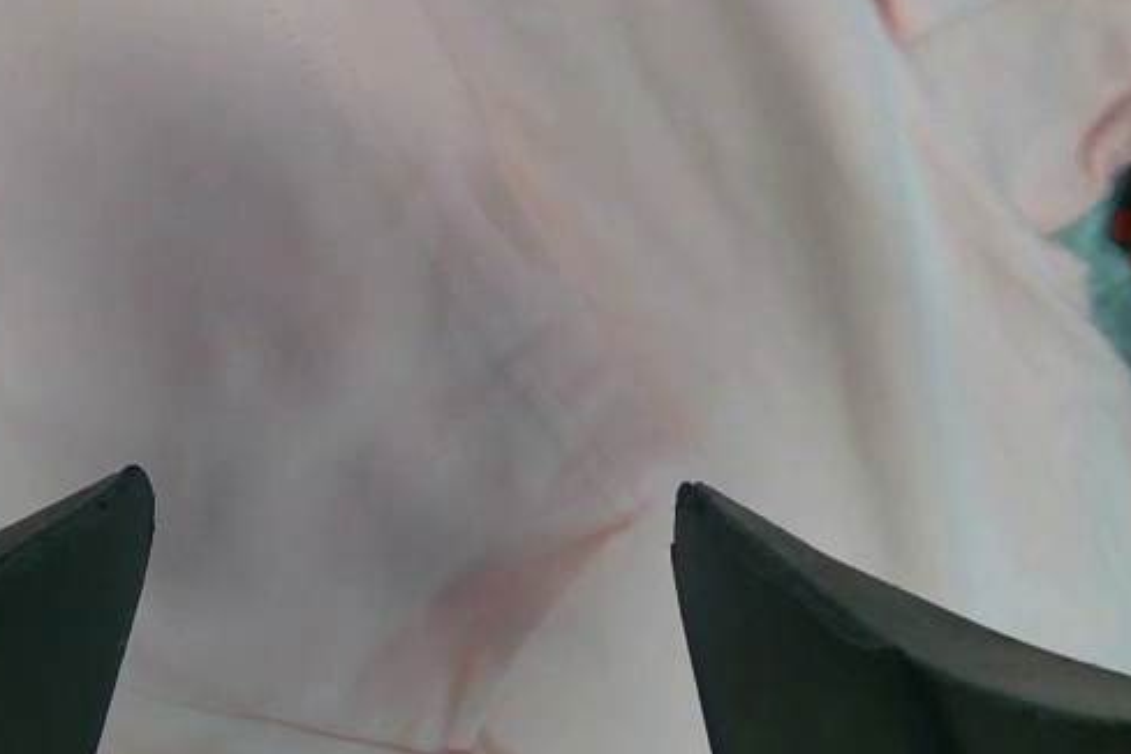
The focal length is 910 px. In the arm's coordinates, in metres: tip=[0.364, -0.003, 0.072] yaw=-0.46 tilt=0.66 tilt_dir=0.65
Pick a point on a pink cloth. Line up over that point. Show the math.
Pink cloth: pixel (431, 195)
Where the gripper would land: (334, 394)
Error right in the picture ≈ 0.022 m
Error up in the picture ≈ 0.043 m
Picture right, in the arm's axes = (cos(yaw), sin(yaw)) = (cos(-0.46), sin(-0.46)) = (0.896, -0.444)
Picture up, in the arm's axes = (-sin(yaw), cos(yaw)) = (0.444, 0.896)
Move = error right · picture right + error up · picture up = 0.022 · (0.896, -0.444) + 0.043 · (0.444, 0.896) = (0.039, 0.029) m
Target = tip + move = (0.364, -0.003) + (0.039, 0.029) = (0.403, 0.026) m
Length of the move = √(0.039² + 0.029²) = 0.049 m
Lined up before moving (within 0.02 m)? 0.049 ≥ 0.02, so no
